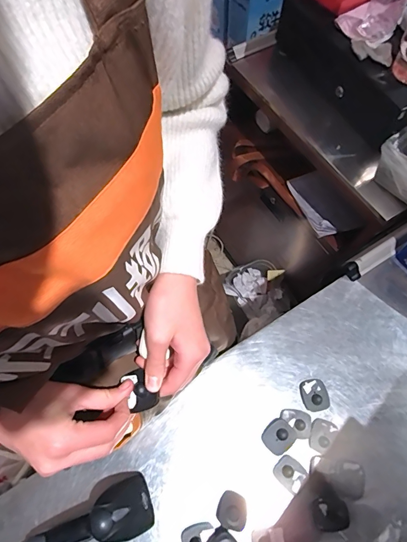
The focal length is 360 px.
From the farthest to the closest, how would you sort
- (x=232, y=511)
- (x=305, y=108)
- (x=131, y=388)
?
1. (x=305, y=108)
2. (x=232, y=511)
3. (x=131, y=388)

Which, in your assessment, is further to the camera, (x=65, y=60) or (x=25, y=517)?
(x=25, y=517)

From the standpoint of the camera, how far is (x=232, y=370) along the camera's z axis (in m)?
0.577

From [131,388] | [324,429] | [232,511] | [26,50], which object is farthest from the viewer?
[324,429]

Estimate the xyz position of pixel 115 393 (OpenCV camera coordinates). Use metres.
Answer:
(-0.087, 0.121, 0.356)

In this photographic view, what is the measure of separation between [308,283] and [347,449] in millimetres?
631

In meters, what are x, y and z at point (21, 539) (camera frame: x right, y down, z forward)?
(-0.236, 0.349, 0.469)

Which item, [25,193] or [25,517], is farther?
[25,517]

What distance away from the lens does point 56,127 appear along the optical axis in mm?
166

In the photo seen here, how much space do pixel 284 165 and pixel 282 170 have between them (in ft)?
0.049

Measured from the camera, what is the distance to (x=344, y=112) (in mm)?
816

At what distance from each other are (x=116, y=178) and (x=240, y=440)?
46.4 cm

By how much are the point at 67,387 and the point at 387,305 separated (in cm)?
53.8

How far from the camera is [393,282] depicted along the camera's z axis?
0.661 metres

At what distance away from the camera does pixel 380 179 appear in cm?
74.1

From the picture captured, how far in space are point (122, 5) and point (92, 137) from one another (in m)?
0.067

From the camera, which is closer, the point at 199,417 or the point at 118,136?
the point at 118,136

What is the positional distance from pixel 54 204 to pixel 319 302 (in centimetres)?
53.1

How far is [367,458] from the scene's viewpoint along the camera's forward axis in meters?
0.524

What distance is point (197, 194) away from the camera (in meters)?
0.382

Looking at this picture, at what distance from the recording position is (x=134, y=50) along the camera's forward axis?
0.200m

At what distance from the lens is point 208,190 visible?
39.1cm

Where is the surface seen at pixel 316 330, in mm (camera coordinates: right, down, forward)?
(190, 101, 608)
